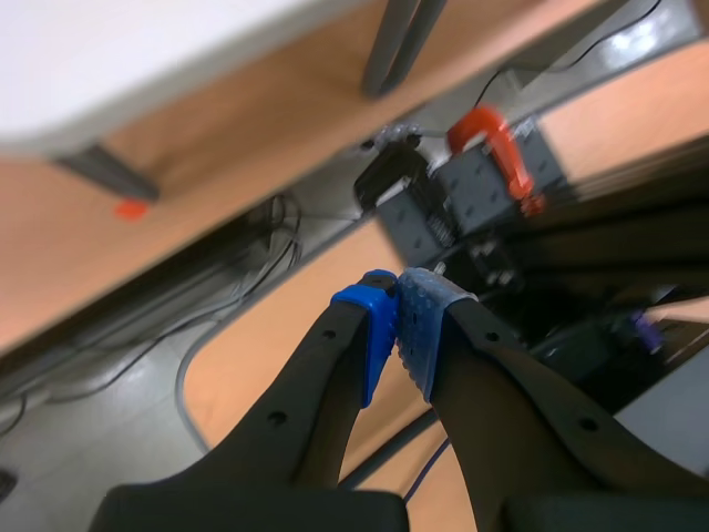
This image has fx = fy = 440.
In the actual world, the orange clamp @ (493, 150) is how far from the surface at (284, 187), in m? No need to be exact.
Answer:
Measured in 3D, the distance from the orange clamp @ (493, 150) to the surface at (284, 187) is 0.21 m.
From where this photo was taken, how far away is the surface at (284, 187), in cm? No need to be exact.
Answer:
The camera is separated from the surface at (284, 187) by 43 cm.
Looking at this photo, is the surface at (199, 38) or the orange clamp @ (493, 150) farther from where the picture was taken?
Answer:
Comparing the surface at (199, 38) with the orange clamp @ (493, 150), the object at greater depth is the orange clamp @ (493, 150).
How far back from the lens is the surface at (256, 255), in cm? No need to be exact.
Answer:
Relative to the camera, the surface at (256, 255) sits at a depth of 67 cm.
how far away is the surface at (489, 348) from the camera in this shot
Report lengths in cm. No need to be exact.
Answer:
The surface at (489, 348) is at a depth of 9 cm.
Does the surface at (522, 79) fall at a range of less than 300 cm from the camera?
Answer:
Yes
